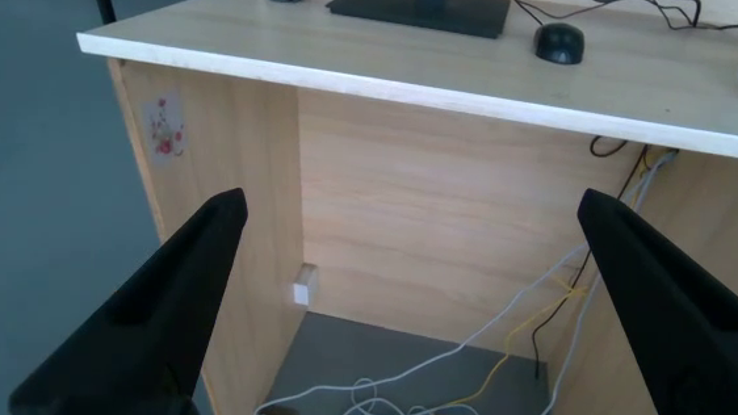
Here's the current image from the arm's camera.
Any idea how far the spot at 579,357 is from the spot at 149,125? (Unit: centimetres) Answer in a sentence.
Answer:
The straight-line distance between the spot at 579,357 and the spot at 149,125 is 99 cm.
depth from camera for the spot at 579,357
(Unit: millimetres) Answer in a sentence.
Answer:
The spot at 579,357 is at a depth of 979 mm.
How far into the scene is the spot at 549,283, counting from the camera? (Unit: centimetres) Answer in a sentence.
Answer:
The spot at 549,283 lies at roughly 104 cm from the camera.
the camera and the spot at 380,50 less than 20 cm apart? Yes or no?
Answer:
no
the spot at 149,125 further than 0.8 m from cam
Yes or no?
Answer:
no
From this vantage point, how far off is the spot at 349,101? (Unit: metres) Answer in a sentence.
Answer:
Looking through the camera, the spot at 349,101 is about 0.90 m away.
